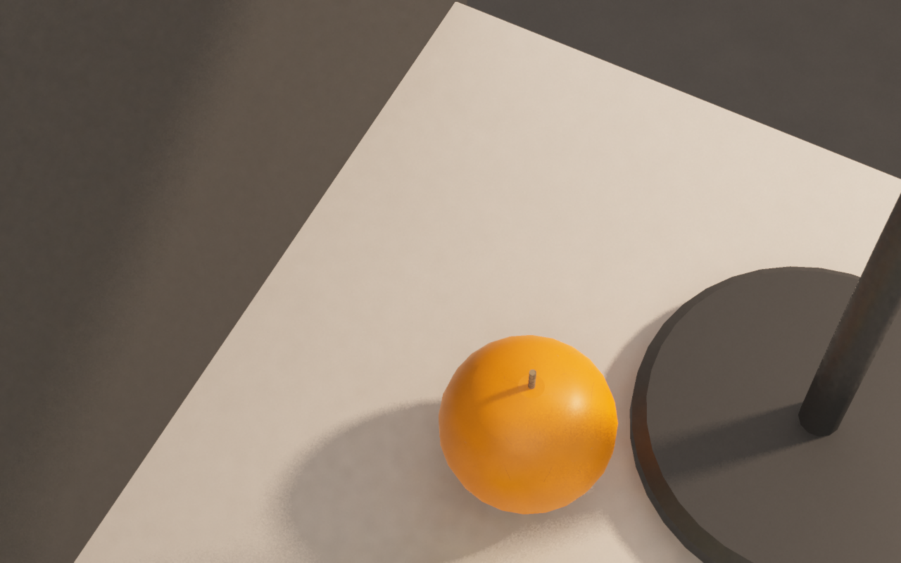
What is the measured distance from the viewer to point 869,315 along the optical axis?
50.0 centimetres

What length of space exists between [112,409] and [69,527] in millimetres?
46

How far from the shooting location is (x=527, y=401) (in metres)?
0.535

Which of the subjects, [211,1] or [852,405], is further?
[852,405]

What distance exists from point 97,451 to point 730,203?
278 millimetres

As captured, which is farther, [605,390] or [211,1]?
[605,390]

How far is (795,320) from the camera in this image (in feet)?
1.966

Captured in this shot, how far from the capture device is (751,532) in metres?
0.554

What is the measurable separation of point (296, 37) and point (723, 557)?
0.787 feet

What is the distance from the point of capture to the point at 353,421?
1.957 feet

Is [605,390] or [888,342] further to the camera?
[888,342]

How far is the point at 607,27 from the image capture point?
1.642m

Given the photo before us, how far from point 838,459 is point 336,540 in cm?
18.7

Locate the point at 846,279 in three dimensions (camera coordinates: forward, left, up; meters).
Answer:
(0.609, -0.155, 0.001)

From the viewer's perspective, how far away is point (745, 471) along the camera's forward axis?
567 mm

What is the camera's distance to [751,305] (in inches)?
23.72

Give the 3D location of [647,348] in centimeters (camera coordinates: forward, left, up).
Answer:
(59.8, -7.6, -2.6)

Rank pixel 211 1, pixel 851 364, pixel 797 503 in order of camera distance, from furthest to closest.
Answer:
pixel 797 503 → pixel 851 364 → pixel 211 1

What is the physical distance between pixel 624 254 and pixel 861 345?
0.462 ft

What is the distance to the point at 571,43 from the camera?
1.631 m

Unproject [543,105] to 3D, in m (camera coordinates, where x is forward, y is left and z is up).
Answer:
(0.675, -0.041, 0.076)

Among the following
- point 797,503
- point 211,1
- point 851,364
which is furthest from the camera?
point 797,503

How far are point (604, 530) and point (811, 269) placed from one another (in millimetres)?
135
